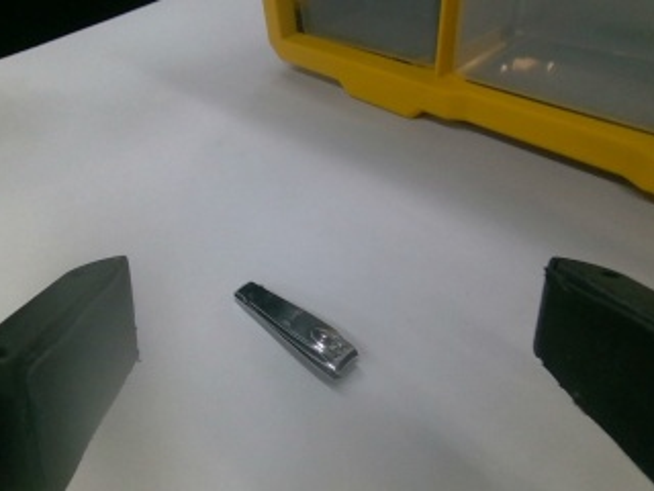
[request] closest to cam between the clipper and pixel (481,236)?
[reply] the clipper
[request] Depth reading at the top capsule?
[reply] The camera can't see the top capsule from here.
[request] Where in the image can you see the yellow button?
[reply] I can't see the yellow button here.
